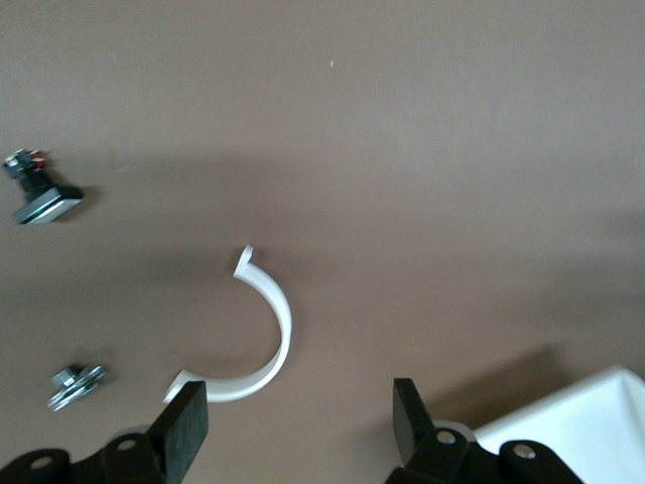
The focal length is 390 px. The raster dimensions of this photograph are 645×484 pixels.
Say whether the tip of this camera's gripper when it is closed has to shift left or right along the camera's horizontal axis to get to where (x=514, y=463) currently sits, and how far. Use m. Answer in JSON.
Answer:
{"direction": "right", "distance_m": 0.057}

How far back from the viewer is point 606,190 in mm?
400

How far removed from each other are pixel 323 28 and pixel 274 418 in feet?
1.377

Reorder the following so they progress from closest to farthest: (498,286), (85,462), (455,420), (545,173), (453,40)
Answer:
1. (85,462)
2. (453,40)
3. (545,173)
4. (498,286)
5. (455,420)

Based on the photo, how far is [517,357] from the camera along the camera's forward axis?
45.0 cm

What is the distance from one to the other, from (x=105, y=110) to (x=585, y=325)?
0.553 meters

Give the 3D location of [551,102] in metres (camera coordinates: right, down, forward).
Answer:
(0.219, -0.140, 0.375)

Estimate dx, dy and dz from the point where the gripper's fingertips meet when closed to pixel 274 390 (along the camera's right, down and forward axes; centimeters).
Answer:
(-4.9, 10.4, 28.6)

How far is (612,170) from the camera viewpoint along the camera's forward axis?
0.395 meters

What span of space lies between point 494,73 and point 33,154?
442 mm

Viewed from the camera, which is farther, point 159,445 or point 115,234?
point 115,234

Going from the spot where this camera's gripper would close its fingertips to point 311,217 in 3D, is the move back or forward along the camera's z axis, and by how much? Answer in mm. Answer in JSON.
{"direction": "forward", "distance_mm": 233}

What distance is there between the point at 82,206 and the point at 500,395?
1.663 feet

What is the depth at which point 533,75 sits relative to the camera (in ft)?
1.207

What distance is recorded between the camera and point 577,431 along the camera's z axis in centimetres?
41.2

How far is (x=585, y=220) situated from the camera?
1.339 ft

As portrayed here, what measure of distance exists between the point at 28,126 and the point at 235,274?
237 millimetres

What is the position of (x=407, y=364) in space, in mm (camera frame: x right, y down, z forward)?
(94, 135, 447)

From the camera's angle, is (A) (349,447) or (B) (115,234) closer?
(B) (115,234)

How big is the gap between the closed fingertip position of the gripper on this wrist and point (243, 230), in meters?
0.257

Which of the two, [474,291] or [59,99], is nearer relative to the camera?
[59,99]

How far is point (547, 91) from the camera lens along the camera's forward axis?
37.2cm

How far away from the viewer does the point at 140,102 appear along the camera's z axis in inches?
14.23

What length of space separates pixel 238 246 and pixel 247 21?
21.0 cm

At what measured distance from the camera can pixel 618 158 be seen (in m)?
0.392

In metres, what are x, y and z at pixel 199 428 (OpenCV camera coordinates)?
(-0.047, 0.068, 0.144)

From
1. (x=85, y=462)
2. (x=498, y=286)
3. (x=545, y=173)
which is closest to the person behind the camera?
(x=85, y=462)
